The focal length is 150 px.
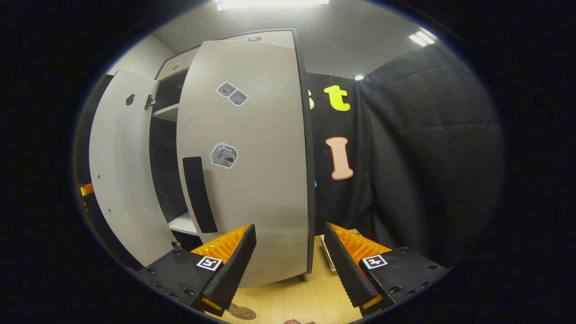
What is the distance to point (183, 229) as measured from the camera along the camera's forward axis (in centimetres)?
34.2

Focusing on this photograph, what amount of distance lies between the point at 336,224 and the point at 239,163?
89.0cm

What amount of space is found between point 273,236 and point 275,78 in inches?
17.04

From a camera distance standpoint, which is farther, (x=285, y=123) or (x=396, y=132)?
(x=396, y=132)

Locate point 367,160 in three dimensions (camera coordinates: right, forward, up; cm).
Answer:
(57.6, 93.1, 3.8)

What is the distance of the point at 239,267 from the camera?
0.079 meters

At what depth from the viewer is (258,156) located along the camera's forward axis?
288 mm

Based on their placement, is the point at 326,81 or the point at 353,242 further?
the point at 326,81

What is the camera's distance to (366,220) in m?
0.900

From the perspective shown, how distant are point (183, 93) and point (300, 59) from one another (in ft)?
1.010

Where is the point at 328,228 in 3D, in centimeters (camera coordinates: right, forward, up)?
(4.1, 12.8, -7.3)

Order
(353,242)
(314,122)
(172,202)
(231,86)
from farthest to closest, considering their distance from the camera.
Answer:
(314,122) > (172,202) > (231,86) > (353,242)

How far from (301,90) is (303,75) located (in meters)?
0.053

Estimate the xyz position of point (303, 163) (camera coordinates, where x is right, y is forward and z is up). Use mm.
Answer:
(33, 306, 5)

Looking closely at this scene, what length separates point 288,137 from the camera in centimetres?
29.4

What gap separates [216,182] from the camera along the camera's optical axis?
27.4 cm

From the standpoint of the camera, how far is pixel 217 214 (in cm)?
27.9

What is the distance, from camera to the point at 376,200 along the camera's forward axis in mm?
839

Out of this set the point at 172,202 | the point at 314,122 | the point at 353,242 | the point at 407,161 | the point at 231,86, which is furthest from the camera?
the point at 314,122

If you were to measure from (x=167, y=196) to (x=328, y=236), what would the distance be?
54.9cm

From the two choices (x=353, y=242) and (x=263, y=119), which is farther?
(x=263, y=119)

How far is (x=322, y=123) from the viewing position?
0.912 metres

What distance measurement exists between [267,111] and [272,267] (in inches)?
19.15
